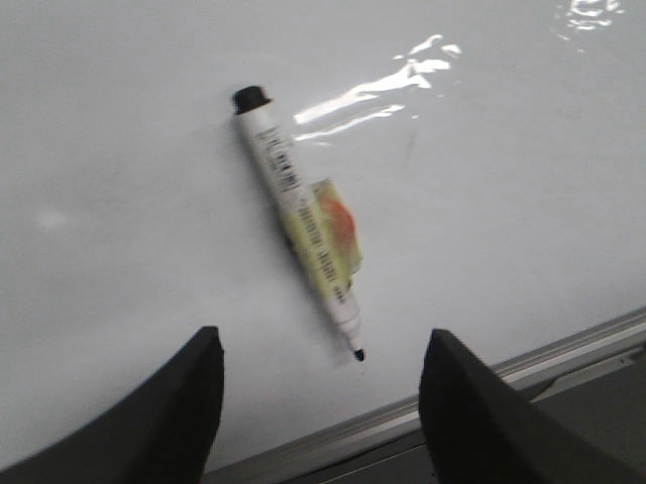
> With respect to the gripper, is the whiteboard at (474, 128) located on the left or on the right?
right
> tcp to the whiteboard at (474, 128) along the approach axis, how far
12.5 centimetres
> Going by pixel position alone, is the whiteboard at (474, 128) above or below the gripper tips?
above
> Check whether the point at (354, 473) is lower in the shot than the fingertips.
yes
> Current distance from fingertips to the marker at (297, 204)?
8.7 centimetres
